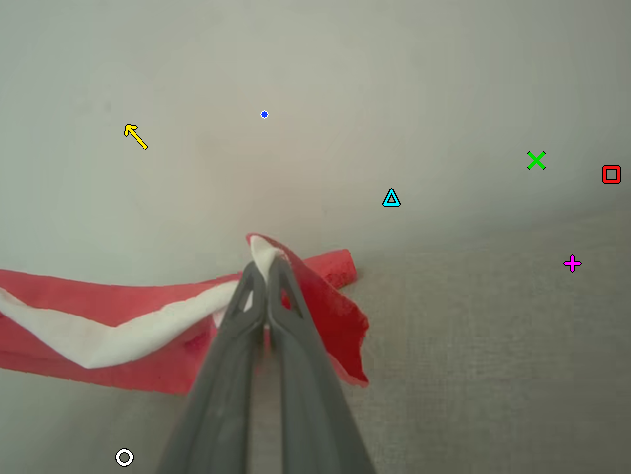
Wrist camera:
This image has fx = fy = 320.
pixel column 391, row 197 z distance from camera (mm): 430
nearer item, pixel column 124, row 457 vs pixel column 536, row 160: pixel column 124, row 457
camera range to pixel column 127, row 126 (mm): 424
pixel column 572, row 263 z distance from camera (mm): 235
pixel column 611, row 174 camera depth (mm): 369
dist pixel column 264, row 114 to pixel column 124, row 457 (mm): 373
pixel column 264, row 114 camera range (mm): 389
